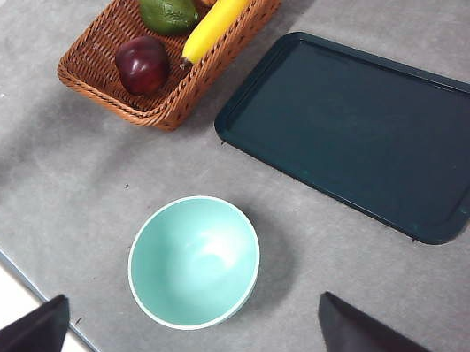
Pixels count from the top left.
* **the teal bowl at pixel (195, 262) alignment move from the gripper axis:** right: 0.1 centimeters, then down: 12.1 centimeters
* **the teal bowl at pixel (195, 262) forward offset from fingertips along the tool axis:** 25.0 centimeters
